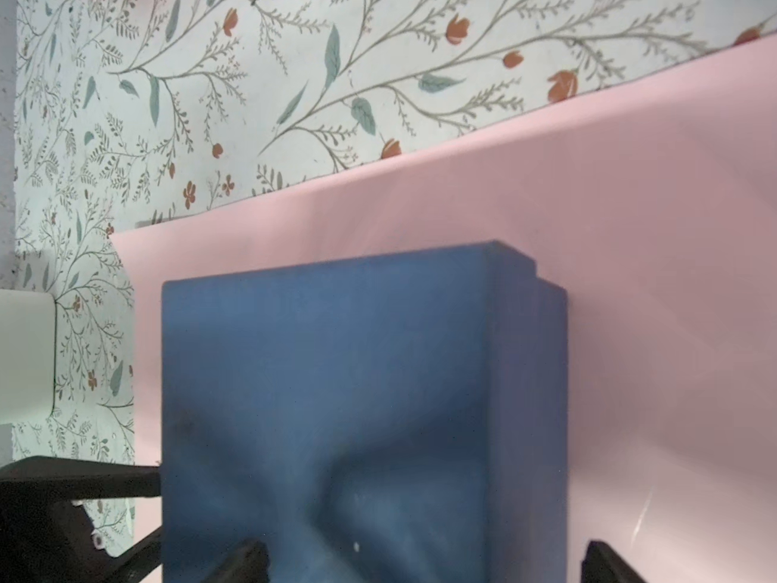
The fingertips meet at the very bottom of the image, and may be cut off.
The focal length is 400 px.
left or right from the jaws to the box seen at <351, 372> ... Left.
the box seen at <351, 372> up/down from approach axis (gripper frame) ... Up 1.4 inches.
